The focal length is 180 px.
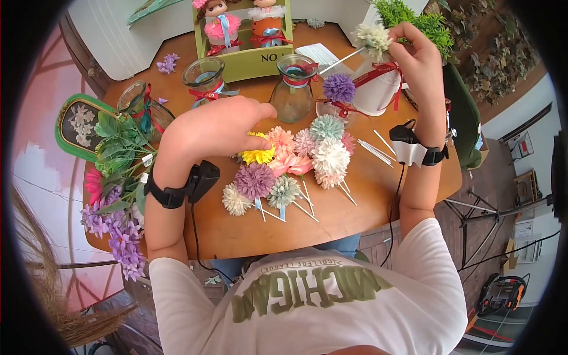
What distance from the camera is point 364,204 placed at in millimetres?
356

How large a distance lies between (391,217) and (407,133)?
0.20 meters

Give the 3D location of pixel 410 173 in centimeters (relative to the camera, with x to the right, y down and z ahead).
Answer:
(21.7, -0.6, 27.7)

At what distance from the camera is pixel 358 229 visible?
34.4 cm

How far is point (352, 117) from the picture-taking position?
15.33 inches

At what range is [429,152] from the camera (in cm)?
20.1

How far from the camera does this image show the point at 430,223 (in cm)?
24.1

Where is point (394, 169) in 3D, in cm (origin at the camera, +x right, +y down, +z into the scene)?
(24.9, -1.8, 38.2)

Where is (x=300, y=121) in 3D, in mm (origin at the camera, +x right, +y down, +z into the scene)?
(22, -120, 382)

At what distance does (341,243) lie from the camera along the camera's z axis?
1.802 ft

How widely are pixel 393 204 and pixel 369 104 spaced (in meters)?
0.24

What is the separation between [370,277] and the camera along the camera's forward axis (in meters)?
0.22

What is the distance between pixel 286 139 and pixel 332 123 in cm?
9.0

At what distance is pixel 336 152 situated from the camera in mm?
281

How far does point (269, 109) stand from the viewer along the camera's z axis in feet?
0.76

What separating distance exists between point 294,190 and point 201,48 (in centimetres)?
36.1

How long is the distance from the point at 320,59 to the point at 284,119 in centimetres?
24.4
